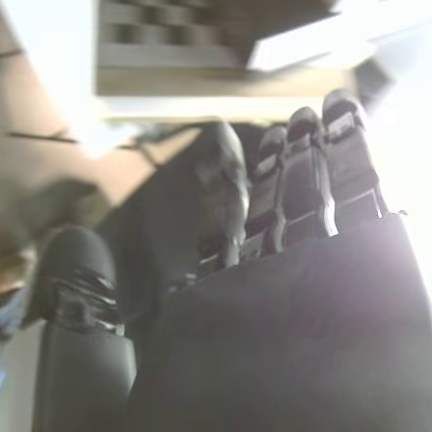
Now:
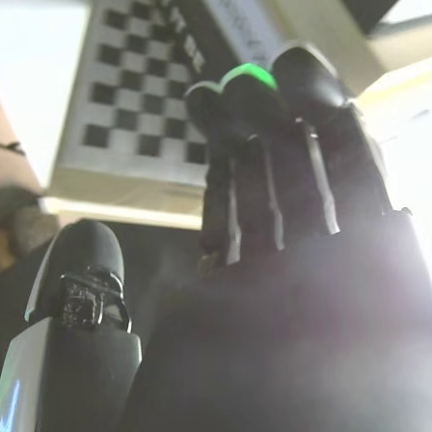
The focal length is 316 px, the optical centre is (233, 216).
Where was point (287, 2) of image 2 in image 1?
out of view
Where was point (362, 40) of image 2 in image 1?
out of view
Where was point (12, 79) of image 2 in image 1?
[41, 37]
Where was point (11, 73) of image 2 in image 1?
[39, 31]
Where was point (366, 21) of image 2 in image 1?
out of view
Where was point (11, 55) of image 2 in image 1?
[35, 10]
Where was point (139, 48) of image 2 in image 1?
out of view
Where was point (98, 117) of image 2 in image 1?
[125, 16]
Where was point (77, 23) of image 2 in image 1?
out of view
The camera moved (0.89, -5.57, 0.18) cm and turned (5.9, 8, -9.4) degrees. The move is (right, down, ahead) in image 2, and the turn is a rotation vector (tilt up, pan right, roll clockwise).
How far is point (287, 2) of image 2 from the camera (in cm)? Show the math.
In image 1: out of view, so can't triangulate
Depth ≈ 16.0 cm
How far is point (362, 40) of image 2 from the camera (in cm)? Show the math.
In image 1: out of view, so can't triangulate
Depth ≈ 14.1 cm
